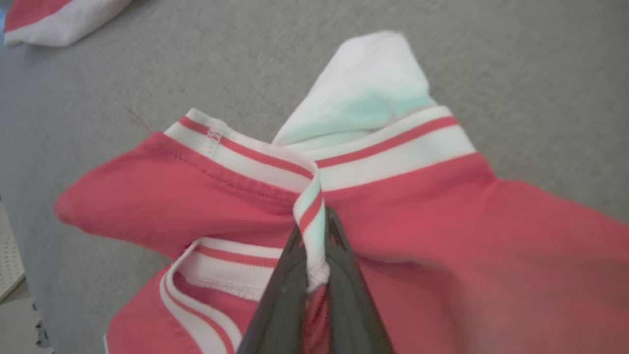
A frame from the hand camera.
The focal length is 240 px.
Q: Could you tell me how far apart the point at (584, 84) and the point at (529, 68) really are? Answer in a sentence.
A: The Euclidean distance from the point at (584, 84) to the point at (529, 68) measures 2.3 cm.
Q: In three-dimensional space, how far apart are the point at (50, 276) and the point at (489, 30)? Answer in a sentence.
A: From the point at (50, 276) to the point at (489, 30) it is 31.4 cm.
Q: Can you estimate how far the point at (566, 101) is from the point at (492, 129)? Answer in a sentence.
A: Measured point to point, the point at (492, 129) and the point at (566, 101) are 3.3 cm apart.
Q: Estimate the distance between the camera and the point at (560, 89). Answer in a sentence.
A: Along the camera's viewing axis, the point at (560, 89) is 9.9 cm out.
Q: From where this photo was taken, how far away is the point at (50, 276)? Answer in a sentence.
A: The distance between the lens and the point at (50, 276) is 16.7 cm.
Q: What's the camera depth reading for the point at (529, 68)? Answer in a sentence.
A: The camera is separated from the point at (529, 68) by 10.4 cm.
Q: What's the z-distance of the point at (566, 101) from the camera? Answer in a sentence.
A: The distance between the lens and the point at (566, 101) is 9.7 cm.
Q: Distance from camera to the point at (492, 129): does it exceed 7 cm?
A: yep
